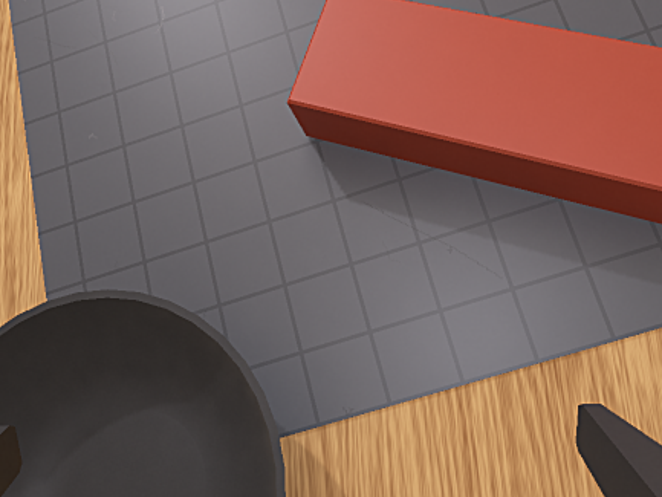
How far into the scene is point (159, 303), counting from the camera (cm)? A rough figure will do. around 22 cm
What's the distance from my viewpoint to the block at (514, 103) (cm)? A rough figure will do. around 22 cm
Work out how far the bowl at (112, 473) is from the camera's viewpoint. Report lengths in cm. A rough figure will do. around 25 cm
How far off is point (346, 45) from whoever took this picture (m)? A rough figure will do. around 0.24 m
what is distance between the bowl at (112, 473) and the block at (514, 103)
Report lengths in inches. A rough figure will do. around 8 in
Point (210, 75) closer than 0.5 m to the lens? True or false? true
